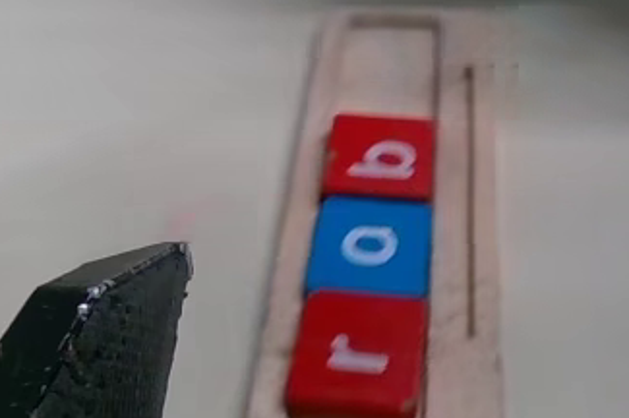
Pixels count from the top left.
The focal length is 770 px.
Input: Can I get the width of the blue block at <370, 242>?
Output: approximately 3 centimeters
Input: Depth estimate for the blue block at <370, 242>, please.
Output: approximately 20 centimeters
